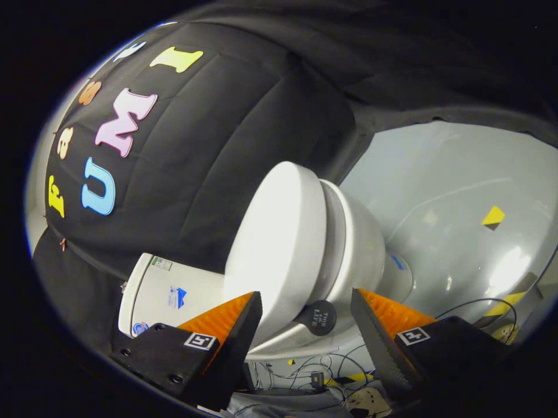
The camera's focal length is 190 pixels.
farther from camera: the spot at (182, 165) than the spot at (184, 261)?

no

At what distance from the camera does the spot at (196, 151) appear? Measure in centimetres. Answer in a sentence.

From the lens, the spot at (196, 151) is about 64.7 cm away.

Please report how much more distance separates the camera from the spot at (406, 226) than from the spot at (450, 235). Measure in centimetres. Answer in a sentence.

The spot at (406, 226) is farther from the camera than the spot at (450, 235) by 11.9 cm.

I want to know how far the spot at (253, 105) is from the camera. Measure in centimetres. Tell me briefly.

The scene depth at the spot at (253, 105) is 60.1 cm.

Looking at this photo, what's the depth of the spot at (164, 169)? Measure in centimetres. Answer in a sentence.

The estimated depth of the spot at (164, 169) from the camera is 65.7 cm.

